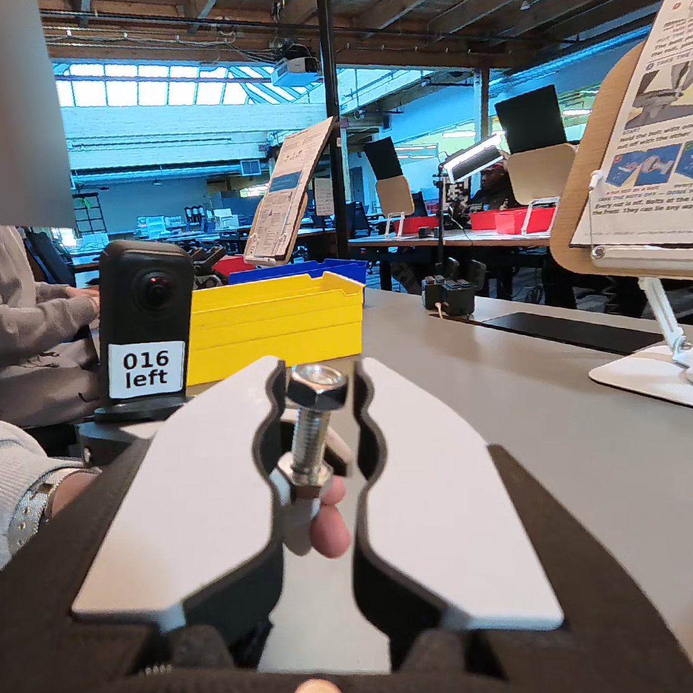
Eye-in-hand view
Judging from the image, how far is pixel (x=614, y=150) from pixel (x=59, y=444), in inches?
Approximately 43.7 in.
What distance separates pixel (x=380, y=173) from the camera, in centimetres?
Looks like 309.9 cm.
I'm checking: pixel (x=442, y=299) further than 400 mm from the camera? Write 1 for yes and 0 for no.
1
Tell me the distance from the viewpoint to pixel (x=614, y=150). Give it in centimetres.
Around 50.5 cm.
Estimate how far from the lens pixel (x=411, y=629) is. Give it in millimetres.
Estimated at 68 mm.
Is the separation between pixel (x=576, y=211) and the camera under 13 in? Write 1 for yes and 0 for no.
0
